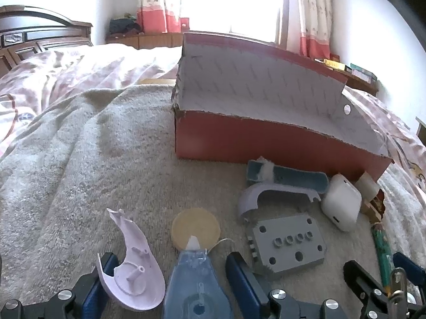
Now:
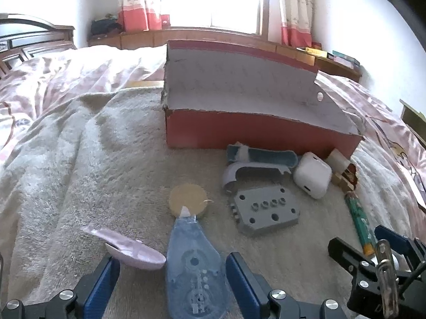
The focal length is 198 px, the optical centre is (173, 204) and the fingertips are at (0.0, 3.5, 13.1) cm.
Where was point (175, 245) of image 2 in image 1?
[177, 285]
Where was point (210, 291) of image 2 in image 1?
out of view
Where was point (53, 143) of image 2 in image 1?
[47, 142]
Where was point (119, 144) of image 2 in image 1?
[119, 148]
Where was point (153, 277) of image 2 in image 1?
out of view
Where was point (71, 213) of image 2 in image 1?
[51, 233]
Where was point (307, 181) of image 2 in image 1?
[337, 210]
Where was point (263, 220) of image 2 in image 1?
[285, 260]
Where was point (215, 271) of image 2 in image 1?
out of view
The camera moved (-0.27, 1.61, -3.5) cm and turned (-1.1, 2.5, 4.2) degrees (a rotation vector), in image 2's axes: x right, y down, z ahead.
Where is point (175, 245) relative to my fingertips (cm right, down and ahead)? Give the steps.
Match in image 1: (177, 285)
Lens distortion: too large to triangulate
Estimated depth ≈ 13.0 cm
Right of the camera = (x - centre x) × depth / focal length = (175 - 173) × 13.0 / 198 = 0.1 cm
Down from the camera = (y - centre y) × depth / focal length = (245 - 204) × 13.0 / 198 = 2.7 cm
From the fingertips = (right, down, depth) - fingertips = (0.1, 2.7, 13.0) - (0.0, 3.5, 13.1) = (0.1, -0.8, -0.1) cm
Would closing now pinch that exact spot? yes
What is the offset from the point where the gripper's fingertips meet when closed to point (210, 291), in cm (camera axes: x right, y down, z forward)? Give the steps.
Match in image 1: out of view, so can't triangulate
Estimated depth ≈ 11.4 cm
Right of the camera ≈ 2.3 cm
Down from the camera ≈ 5.5 cm
From the fingertips = (right, down, depth) - fingertips = (2.3, 5.5, 11.4) - (0.0, 3.5, 13.1) = (2.3, 2.0, -1.7) cm
Would closing now pinch that exact spot? maybe
